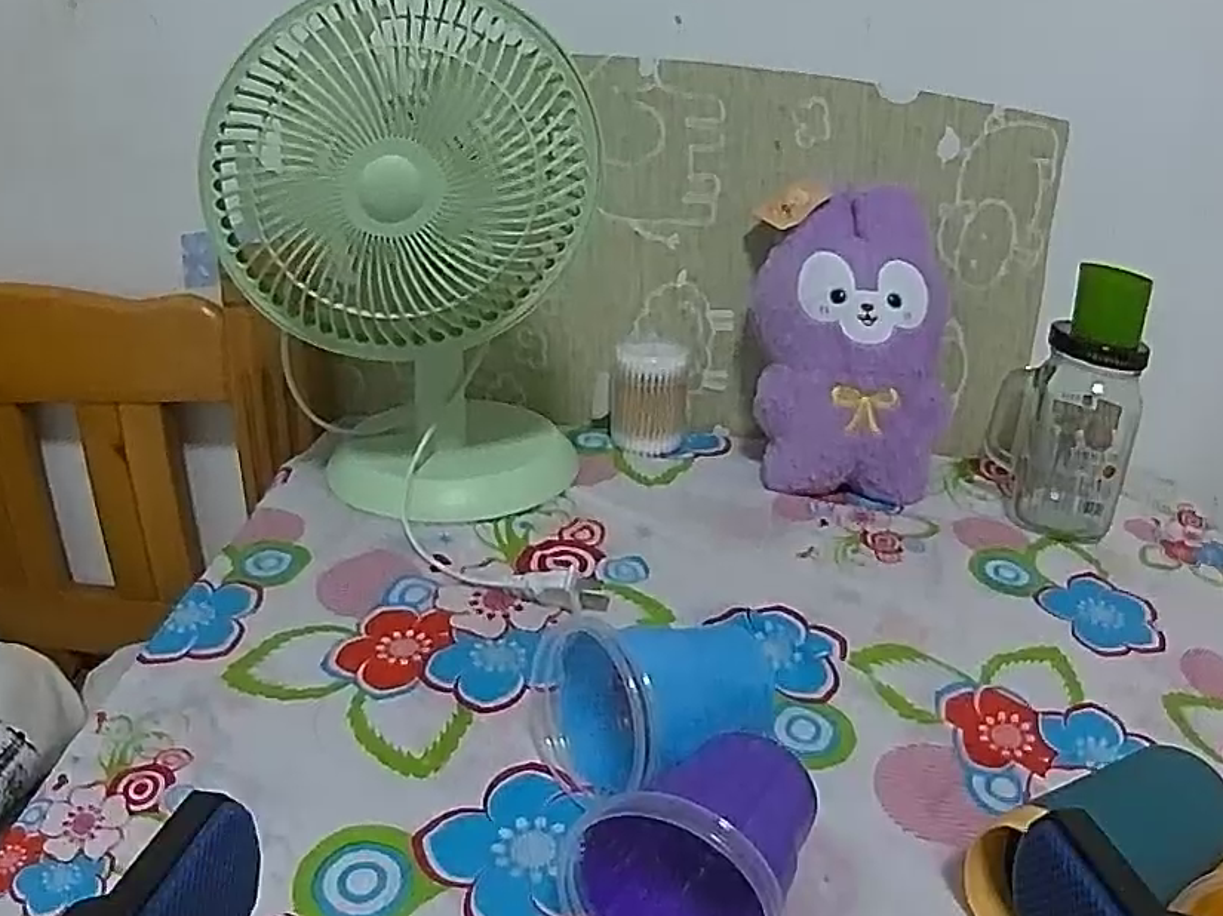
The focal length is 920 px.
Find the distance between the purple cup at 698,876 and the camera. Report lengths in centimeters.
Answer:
From the viewpoint of this photo, the purple cup at 698,876 is 30.9 centimeters away.
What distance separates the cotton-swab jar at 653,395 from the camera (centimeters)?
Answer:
The range from the camera to the cotton-swab jar at 653,395 is 66.0 centimeters.
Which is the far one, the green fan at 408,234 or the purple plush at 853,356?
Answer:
Out of the green fan at 408,234 and the purple plush at 853,356, the one further from the camera is the purple plush.
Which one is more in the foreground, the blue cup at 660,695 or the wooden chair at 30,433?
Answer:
Out of the blue cup at 660,695 and the wooden chair at 30,433, closest to the camera is the blue cup.
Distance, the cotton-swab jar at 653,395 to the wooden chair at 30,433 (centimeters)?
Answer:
As the crow flies, the cotton-swab jar at 653,395 to the wooden chair at 30,433 is 57.3 centimeters.
